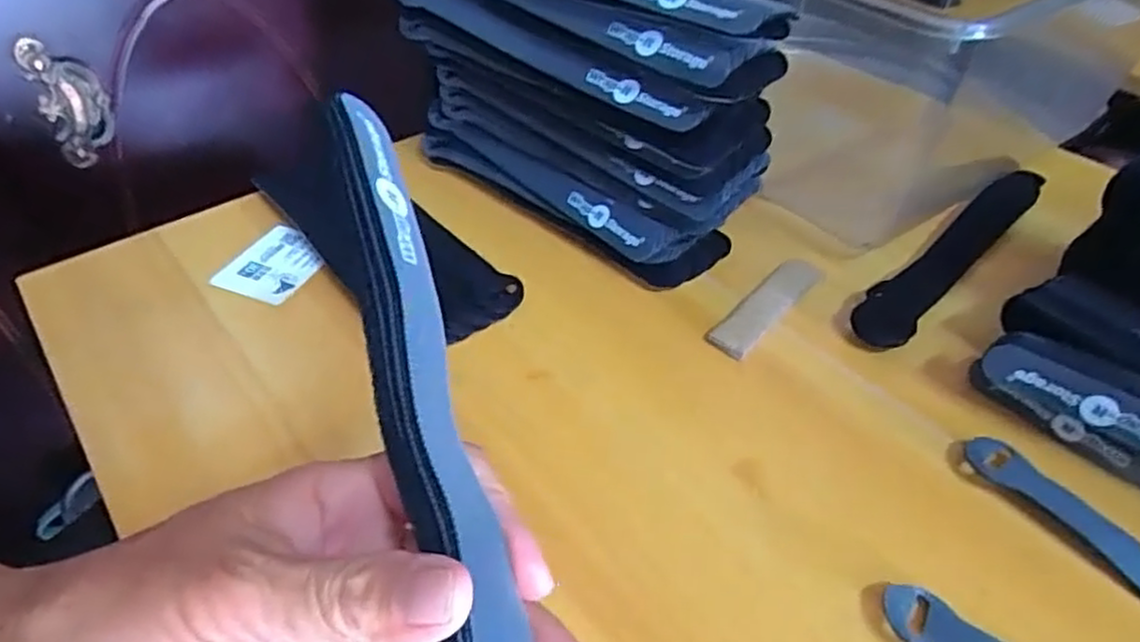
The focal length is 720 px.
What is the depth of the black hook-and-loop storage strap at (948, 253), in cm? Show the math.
Endpoints: (1022, 170), (863, 344)
Actual size ~ 13.5 cm
Size in the image = sqrt((1022 - 863)**2 + (344 - 170)**2) = 236 px
Distance from the camera = focal length * actual size / size in the image = 720 * 13.5 / 236 = 41.2 cm
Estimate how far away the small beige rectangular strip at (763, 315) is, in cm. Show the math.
Endpoints: (806, 262), (720, 350)
Actual size ~ 6.5 cm
Size in the image = sqrt((806 - 720)**2 + (350 - 262)**2) = 123 px
Distance from the camera = focal length * actual size / size in the image = 720 * 6.5 / 123 = 38.0 cm
